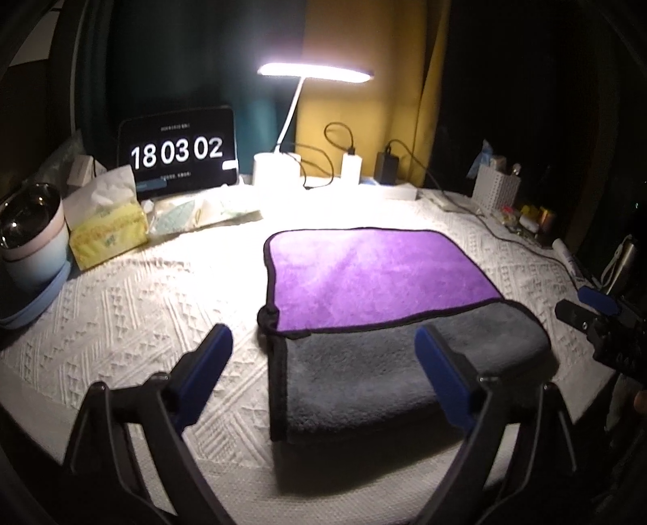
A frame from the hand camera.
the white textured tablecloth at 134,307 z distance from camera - 201 mm.
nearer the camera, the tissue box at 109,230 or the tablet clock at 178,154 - The tissue box.
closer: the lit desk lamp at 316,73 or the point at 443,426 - The point at 443,426.
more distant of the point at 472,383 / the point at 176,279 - The point at 176,279.
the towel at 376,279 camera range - 280 mm.
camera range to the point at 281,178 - 449 mm.
